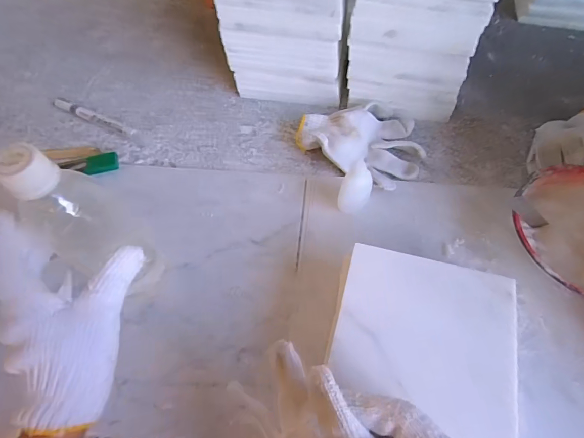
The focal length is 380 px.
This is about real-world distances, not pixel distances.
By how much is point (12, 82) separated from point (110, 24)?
0.645 ft

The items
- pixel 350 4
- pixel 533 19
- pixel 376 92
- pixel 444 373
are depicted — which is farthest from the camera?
pixel 533 19

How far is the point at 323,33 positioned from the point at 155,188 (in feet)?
0.94

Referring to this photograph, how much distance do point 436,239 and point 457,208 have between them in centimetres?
5.0

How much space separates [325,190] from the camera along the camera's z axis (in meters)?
0.48

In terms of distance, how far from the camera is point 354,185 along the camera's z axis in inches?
16.40

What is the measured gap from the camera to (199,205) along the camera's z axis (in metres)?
0.48

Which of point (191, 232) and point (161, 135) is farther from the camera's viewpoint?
point (161, 135)

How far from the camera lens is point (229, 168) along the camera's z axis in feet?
1.70

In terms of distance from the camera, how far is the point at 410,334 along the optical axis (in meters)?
0.32

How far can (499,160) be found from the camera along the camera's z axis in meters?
0.50

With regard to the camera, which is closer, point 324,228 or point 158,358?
point 158,358

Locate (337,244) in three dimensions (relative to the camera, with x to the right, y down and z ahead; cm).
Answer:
(5.3, 3.0, 43.5)

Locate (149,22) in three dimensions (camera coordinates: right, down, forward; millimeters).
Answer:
(-254, -354, 710)

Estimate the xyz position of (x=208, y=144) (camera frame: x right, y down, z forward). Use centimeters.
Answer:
(-11.6, -10.4, 54.3)

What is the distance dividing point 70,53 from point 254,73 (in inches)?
13.79

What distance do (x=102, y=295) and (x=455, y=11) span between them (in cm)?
45.3

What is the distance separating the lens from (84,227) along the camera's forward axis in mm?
362

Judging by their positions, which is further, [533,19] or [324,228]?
[533,19]

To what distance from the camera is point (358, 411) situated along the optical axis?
0.23m

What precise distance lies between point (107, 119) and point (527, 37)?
713 mm

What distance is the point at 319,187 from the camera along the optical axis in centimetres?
48.1

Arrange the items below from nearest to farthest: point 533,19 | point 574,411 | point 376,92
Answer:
point 574,411
point 376,92
point 533,19
